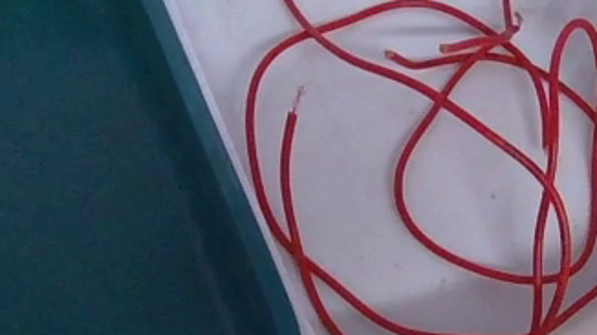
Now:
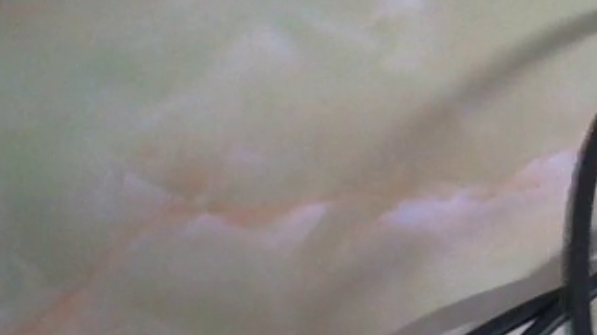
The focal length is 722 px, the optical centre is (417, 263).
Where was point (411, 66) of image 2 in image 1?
out of view
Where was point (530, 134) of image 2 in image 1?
out of view
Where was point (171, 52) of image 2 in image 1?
out of view
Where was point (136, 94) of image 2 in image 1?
out of view
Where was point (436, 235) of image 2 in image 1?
out of view
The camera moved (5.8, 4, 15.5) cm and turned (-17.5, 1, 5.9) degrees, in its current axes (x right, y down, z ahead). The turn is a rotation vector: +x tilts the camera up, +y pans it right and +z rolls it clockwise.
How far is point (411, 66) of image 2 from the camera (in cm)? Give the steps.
In image 1: out of view, so can't triangulate
Estimated depth ~ 11.5 cm
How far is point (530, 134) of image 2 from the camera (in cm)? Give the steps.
In image 1: out of view, so can't triangulate
Estimated depth ~ 11.8 cm
